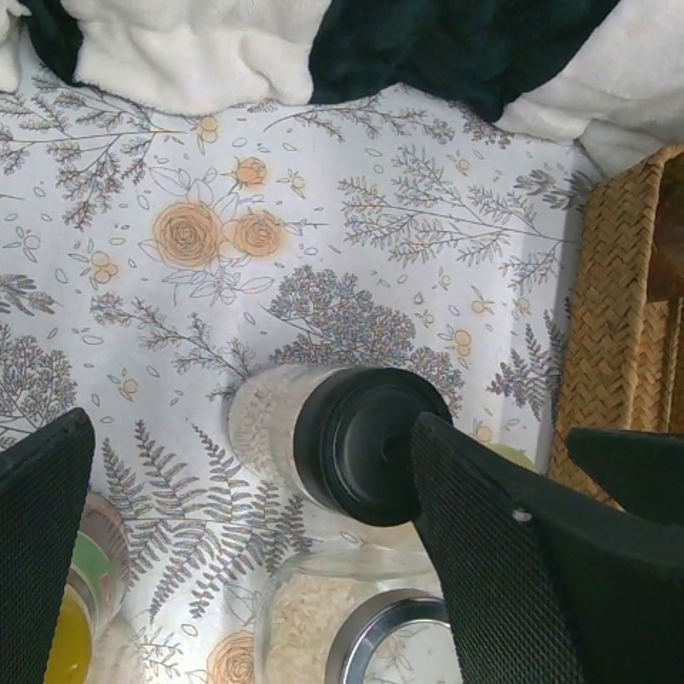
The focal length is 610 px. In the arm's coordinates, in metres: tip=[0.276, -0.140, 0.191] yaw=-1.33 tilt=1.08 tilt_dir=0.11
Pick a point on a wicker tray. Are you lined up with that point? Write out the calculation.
Wicker tray: at (666, 356)
Where the gripper would land, going straight down: (177, 450)
Error right in the image ≈ 0.326 m
Error up in the image ≈ 0.063 m
Image right, in the arm's axes = (cos(yaw), sin(yaw)) = (cos(-1.33), sin(-1.33)) = (0.238, -0.971)
Image up, in the arm's axes = (-sin(yaw), cos(yaw)) = (0.971, 0.238)
Move = error right × image right + error up × image up = 0.326 × (0.238, -0.971) + 0.063 × (0.971, 0.238) = (0.139, -0.302) m
New position = tip + move = (0.276, -0.140) + (0.139, -0.302) = (0.415, -0.442) m
Distance to move = √(0.139² + (-0.302)²) = 0.332 m
Lined up (within 0.02 m)? 0.332 ≥ 0.02, so no
